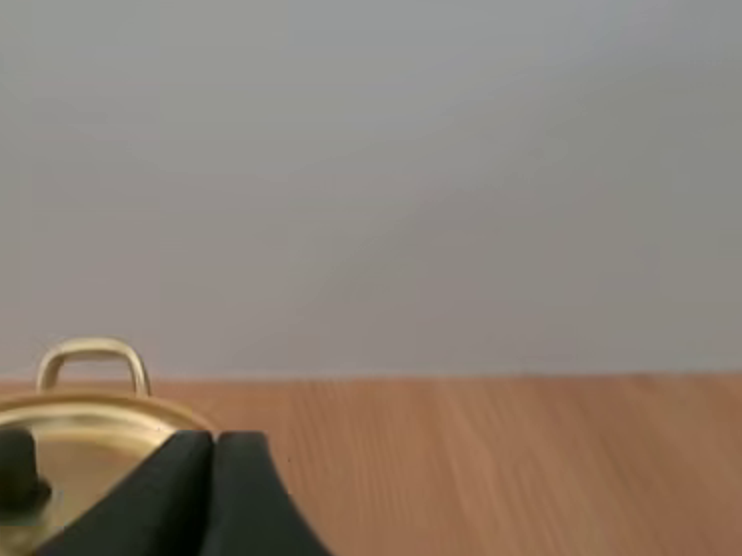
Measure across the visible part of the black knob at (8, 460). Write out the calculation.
Actual span ≈ 3.4 cm
Edges: (6, 427), (13, 522)
Span in the image = √((13 − 6)² + (522 − 427)²) = 95 px
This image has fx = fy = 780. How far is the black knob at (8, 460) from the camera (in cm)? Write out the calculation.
Distance from the camera = focal length × actual span / span in the image = 780 × 3.4 / 95 = 27.9 cm
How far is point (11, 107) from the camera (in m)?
0.453
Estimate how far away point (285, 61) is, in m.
0.441
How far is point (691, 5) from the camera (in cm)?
42.7
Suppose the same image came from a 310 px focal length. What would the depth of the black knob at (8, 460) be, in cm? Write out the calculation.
Distance from the camera = focal length × actual span / span in the image = 310 × 3.4 / 95 = 11.1 cm
